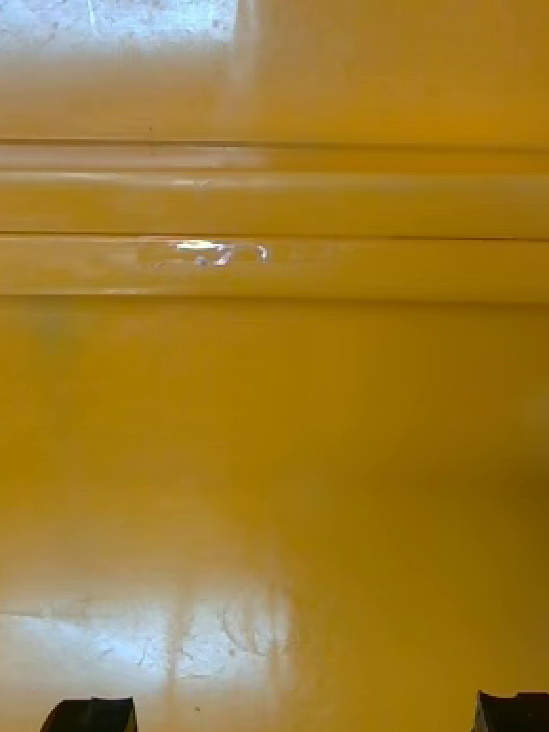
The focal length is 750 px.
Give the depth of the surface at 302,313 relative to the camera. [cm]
24.7 centimeters
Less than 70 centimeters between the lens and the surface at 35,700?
Yes
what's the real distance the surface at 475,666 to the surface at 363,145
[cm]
19.9 centimeters
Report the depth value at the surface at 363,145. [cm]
23.1 centimeters
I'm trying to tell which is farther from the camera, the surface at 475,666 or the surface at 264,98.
The surface at 475,666
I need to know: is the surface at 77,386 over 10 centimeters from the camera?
Yes
